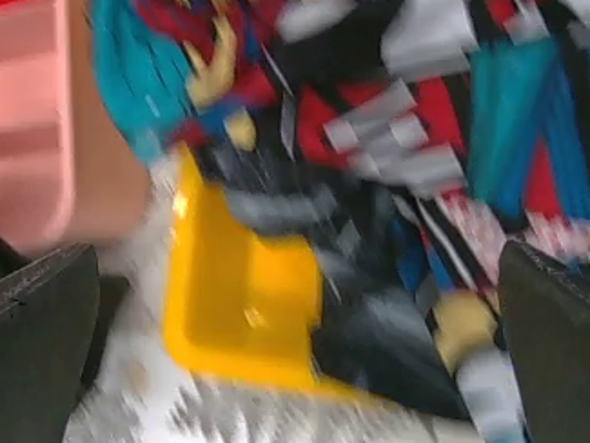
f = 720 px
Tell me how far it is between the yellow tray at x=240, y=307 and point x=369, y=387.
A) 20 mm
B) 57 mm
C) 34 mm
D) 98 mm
D) 98 mm

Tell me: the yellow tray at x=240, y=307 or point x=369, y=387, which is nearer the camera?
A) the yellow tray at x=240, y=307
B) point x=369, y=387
B) point x=369, y=387

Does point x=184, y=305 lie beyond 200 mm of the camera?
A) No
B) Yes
B) Yes

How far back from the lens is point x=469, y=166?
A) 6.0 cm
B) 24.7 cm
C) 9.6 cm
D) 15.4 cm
B) 24.7 cm

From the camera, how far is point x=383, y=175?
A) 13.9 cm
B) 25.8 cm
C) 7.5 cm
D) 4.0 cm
B) 25.8 cm

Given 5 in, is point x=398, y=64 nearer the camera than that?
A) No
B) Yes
A) No

